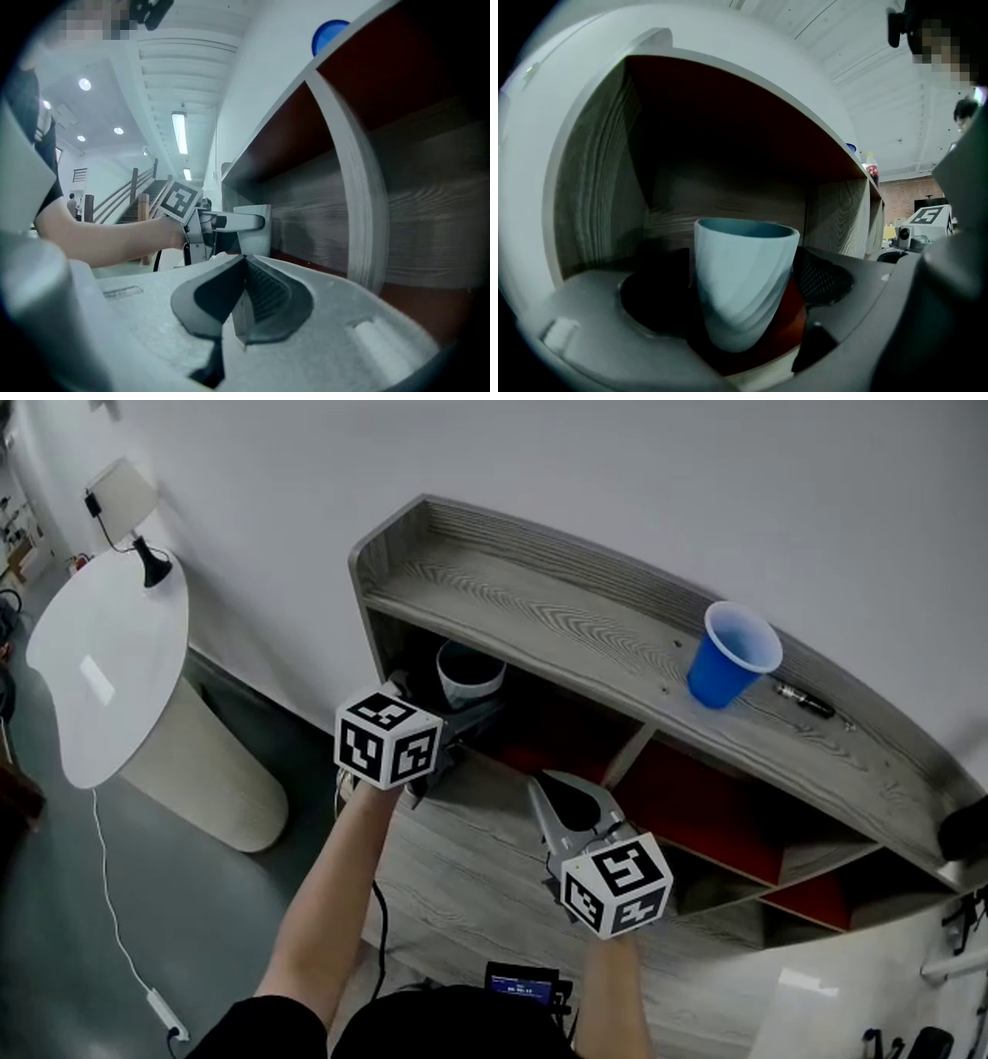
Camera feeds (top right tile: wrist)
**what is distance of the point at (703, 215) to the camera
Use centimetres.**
15.8 cm

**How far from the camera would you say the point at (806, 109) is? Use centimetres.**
6.6 cm

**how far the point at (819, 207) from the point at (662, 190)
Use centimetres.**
28.6 cm

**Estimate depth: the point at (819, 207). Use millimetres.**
221 mm

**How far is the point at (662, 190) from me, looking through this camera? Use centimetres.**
13.6 cm

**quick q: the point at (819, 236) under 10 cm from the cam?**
No

